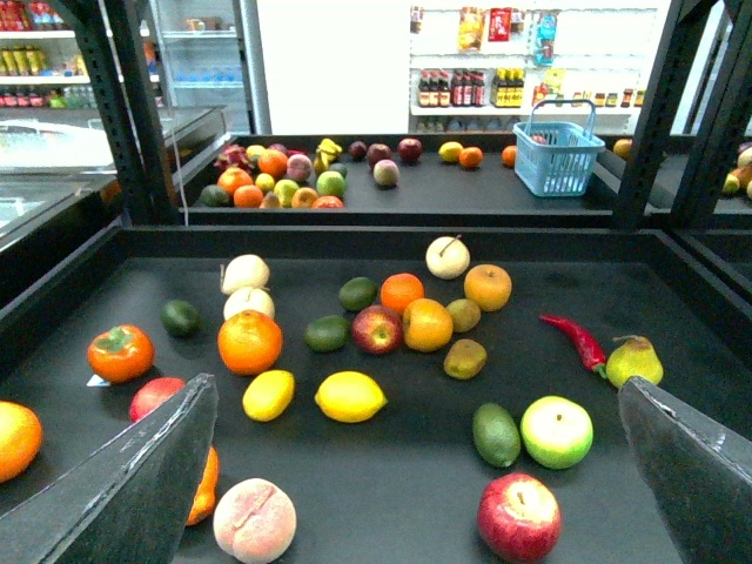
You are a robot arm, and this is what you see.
I'm wondering whether the lemon located at 350,396 is less wide than 4.1 cm. Reply YES or NO.
Answer: NO
Which is nearer to us in this shot, the lemon located at 350,396 or the shelf located at 400,505?
Answer: shelf
